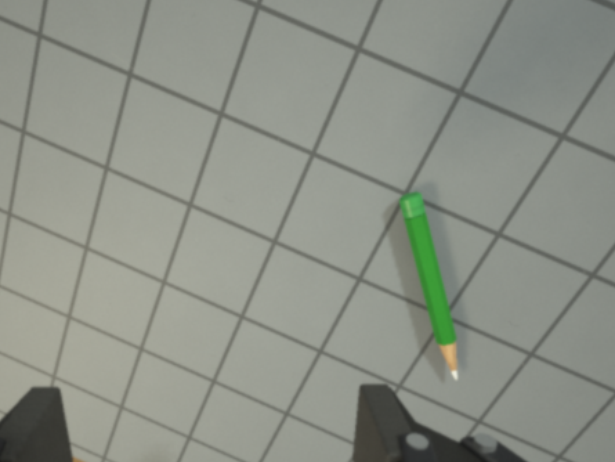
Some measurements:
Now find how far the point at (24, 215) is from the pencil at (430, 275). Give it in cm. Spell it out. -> Twenty-one centimetres.
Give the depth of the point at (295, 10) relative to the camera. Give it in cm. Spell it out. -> Twenty-one centimetres.
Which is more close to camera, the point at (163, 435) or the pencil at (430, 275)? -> The pencil at (430, 275).
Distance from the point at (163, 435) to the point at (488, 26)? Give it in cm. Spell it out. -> Twenty-seven centimetres.
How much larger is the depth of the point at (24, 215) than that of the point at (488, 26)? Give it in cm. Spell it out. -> Three centimetres.
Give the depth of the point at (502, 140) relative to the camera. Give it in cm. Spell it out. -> Twenty-two centimetres.
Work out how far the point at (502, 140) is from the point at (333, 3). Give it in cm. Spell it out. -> Nine centimetres.
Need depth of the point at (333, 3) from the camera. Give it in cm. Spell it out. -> Twenty-one centimetres.
